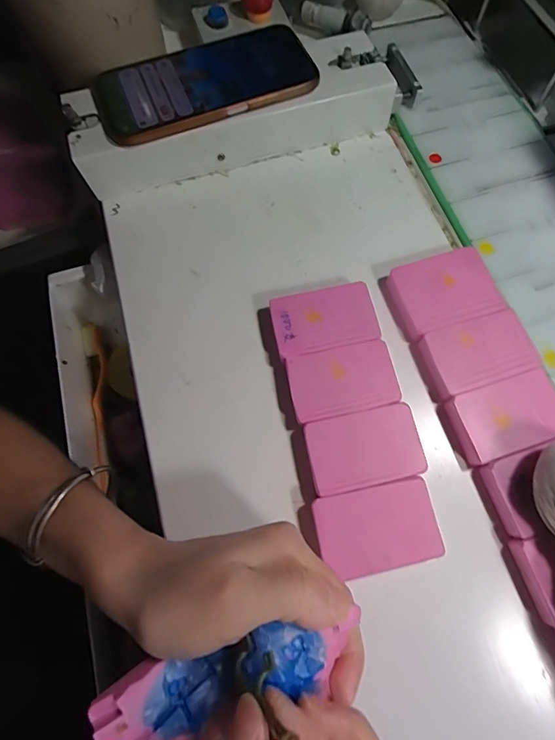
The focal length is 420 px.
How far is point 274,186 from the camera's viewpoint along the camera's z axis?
33.7 centimetres

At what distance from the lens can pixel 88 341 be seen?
407 mm

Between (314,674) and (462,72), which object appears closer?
(314,674)

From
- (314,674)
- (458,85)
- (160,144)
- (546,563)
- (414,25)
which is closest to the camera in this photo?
(314,674)

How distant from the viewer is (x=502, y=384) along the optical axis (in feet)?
0.854

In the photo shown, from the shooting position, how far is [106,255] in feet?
1.158

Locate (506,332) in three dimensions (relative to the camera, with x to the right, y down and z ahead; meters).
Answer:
(0.155, -0.026, 0.269)

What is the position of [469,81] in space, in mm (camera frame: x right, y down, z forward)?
(183, -274, 357)

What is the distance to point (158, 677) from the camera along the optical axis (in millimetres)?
190

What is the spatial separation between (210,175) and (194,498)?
0.832 feet

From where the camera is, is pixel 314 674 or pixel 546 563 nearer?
pixel 314 674

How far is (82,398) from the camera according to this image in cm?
37.8

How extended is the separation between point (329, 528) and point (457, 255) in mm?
207

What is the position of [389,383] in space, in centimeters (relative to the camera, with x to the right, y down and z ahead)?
(7.4, 0.7, 26.7)

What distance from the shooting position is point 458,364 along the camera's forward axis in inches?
10.50

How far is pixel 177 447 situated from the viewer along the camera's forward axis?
285 millimetres

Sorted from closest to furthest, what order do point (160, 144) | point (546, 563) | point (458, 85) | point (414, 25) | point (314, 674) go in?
point (314, 674), point (546, 563), point (160, 144), point (458, 85), point (414, 25)

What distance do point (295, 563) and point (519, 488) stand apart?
14.5 centimetres

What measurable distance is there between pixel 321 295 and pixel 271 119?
15.3cm

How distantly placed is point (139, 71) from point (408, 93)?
0.222 metres

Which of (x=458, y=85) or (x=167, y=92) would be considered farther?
(x=458, y=85)

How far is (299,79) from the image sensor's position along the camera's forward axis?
29.7 centimetres

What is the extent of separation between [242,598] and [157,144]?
0.976 feet
